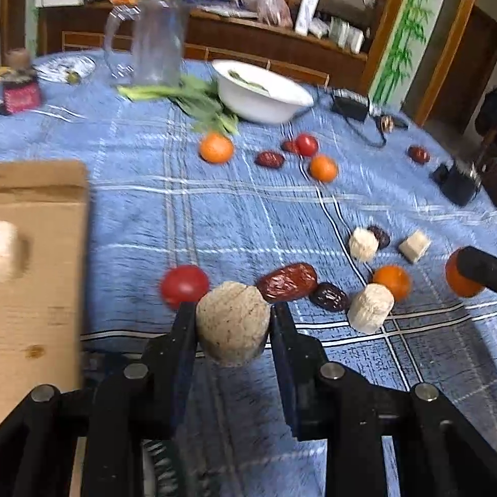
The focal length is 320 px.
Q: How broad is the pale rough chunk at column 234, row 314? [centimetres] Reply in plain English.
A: Measured across, the pale rough chunk at column 234, row 314 comes to 2.6 cm.
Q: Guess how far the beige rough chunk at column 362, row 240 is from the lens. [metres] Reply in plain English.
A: The z-distance from the camera to the beige rough chunk at column 362, row 240 is 0.266 m.
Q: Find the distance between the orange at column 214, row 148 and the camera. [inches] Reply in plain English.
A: The distance between the lens and the orange at column 214, row 148 is 12.3 in.
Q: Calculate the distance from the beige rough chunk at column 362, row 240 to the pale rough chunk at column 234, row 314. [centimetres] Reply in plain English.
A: The real-world distance between the beige rough chunk at column 362, row 240 and the pale rough chunk at column 234, row 314 is approximately 19.6 cm.
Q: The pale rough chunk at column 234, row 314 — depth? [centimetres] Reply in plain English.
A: The pale rough chunk at column 234, row 314 lies at roughly 10.8 cm from the camera.
